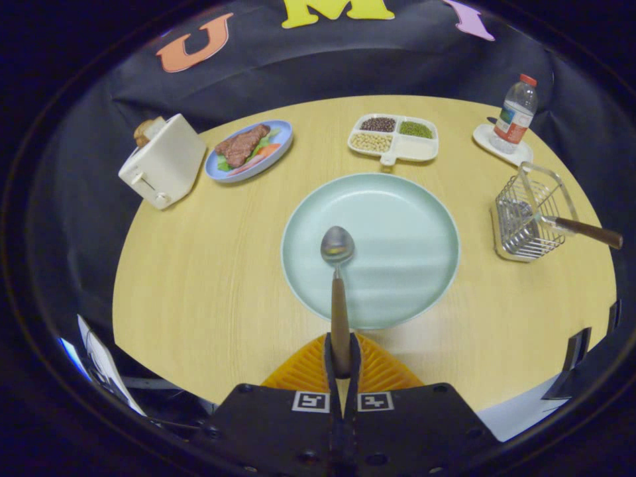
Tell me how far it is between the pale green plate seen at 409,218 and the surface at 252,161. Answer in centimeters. around 30.1cm
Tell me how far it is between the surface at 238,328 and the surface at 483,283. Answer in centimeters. around 31.0cm
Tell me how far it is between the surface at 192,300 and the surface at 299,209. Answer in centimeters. around 23.1cm
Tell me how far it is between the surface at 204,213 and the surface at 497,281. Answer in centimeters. around 47.6cm
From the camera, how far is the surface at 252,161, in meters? around 0.366m
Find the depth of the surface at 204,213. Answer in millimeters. around 359mm
